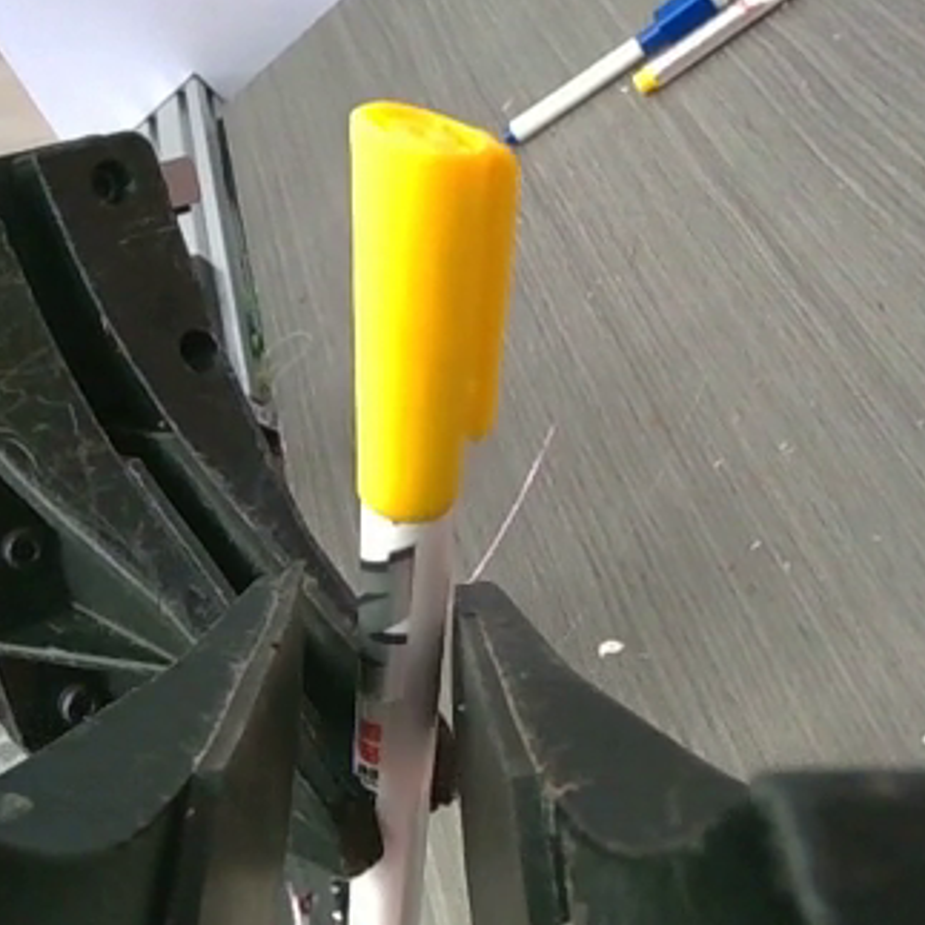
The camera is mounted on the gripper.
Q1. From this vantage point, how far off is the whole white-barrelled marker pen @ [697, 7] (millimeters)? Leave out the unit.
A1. 474

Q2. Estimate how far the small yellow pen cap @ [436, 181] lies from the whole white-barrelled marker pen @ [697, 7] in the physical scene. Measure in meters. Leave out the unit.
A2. 0.435

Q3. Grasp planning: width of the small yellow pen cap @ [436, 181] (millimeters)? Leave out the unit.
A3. 14

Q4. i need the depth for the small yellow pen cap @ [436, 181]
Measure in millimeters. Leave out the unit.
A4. 94

